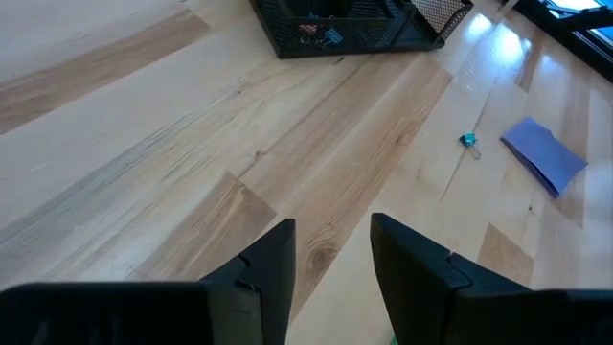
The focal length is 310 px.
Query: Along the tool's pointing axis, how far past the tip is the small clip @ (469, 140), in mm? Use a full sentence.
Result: The gripper's remaining advance to be level with the small clip @ (469, 140) is 181 mm.
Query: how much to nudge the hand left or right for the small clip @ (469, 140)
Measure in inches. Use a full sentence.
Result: The horizontal offset in the image from the tool tip to the small clip @ (469, 140) is 5.4 in to the right.
